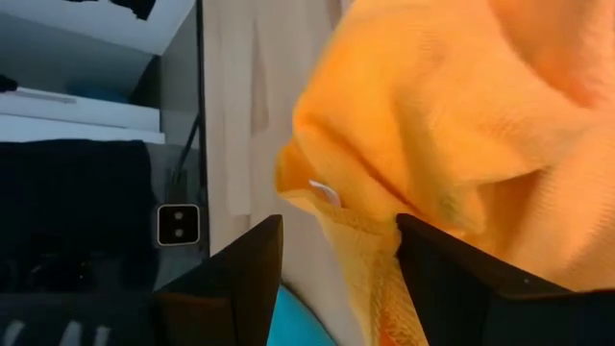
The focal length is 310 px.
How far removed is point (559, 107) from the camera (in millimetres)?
98

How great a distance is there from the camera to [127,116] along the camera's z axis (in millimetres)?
3010

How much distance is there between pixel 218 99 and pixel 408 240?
0.968 ft

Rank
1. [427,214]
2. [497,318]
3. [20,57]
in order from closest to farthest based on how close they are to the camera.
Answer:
[497,318] < [427,214] < [20,57]

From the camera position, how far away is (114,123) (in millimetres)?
2957

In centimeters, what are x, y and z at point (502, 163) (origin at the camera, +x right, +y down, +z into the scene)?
(6.3, -0.3, 10.3)

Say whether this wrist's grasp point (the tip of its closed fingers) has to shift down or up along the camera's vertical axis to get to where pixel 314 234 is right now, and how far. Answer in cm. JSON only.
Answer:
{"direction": "down", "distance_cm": 2.2}

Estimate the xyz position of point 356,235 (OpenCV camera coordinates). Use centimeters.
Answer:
(1.6, 2.2, 11.4)

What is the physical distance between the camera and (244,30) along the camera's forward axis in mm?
299

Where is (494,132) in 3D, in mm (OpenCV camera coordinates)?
(60, -14, 102)

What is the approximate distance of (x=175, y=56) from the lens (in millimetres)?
2752

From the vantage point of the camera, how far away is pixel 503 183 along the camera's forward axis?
0.120 meters

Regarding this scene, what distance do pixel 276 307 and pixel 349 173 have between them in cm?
13.1

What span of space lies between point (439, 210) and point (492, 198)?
1.12 inches

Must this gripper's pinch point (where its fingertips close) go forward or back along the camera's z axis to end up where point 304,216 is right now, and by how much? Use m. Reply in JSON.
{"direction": "forward", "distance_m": 0.112}

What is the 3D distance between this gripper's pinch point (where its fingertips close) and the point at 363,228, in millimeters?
9

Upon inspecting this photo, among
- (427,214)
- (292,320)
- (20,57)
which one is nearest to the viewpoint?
(427,214)

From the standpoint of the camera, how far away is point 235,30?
12.32 inches

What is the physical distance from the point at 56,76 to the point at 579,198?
4.149 meters

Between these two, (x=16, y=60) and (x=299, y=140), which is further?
(x=16, y=60)

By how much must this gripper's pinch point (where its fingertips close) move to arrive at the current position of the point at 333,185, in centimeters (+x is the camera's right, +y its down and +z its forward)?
(-0.2, -1.4, 1.5)

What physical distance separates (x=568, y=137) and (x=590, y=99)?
0.62 inches

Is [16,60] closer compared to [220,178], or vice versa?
[220,178]

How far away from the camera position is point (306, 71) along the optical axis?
0.738ft

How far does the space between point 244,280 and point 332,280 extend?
145 millimetres

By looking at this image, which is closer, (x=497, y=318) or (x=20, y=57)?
(x=497, y=318)

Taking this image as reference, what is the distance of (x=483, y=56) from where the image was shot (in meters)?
0.105
